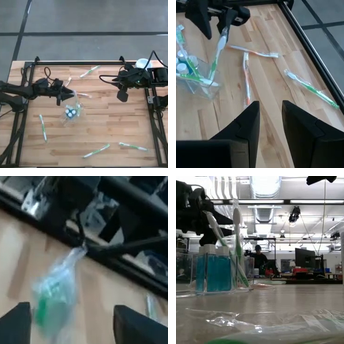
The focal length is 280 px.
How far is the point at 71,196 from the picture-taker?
0.599m

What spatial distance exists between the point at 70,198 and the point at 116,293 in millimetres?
225

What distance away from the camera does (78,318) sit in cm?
42.9

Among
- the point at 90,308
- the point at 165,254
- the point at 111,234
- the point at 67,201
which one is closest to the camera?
the point at 90,308

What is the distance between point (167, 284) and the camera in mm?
766

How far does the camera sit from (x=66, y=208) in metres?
0.621

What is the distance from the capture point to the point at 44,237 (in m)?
0.606

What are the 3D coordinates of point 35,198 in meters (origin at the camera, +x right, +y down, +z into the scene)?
(-0.126, -0.158, 0.705)

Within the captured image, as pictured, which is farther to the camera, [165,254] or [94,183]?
[165,254]

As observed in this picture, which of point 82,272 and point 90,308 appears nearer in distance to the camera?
point 90,308

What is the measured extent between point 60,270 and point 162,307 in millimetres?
297

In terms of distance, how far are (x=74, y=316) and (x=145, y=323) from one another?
1.144ft

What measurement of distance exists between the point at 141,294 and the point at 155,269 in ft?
0.634

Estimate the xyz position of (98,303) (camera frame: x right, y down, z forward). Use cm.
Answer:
(2.5, 7.9, 50.7)

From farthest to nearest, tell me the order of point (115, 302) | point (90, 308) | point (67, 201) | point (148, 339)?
point (67, 201), point (115, 302), point (90, 308), point (148, 339)

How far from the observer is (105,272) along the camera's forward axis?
0.649 metres

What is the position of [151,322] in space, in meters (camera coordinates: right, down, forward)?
(0.021, 0.020, 0.092)

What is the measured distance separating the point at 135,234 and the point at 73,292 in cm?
65.2

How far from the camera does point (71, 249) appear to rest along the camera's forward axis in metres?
0.641

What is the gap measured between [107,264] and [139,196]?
0.445 m

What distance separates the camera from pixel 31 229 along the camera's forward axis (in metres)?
0.602

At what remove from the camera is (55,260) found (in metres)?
0.550

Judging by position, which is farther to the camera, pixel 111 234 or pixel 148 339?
pixel 111 234
